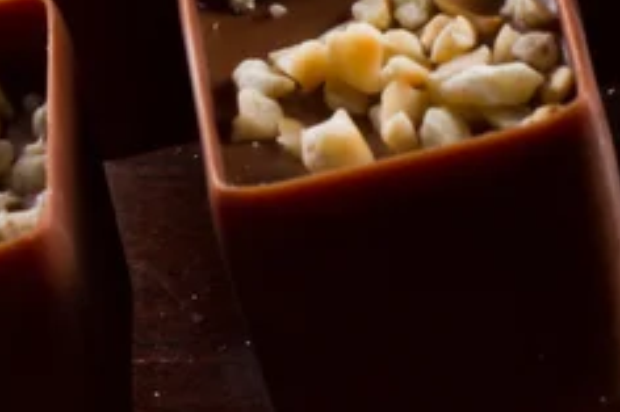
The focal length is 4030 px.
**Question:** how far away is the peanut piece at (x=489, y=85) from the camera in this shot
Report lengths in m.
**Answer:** 0.273 m.

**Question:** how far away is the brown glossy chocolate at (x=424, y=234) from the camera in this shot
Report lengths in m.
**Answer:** 0.271 m.

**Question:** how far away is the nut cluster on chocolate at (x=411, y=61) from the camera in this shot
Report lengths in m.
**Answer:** 0.277 m.

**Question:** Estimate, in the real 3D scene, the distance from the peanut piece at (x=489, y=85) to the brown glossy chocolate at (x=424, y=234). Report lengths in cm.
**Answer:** 1.1 cm.

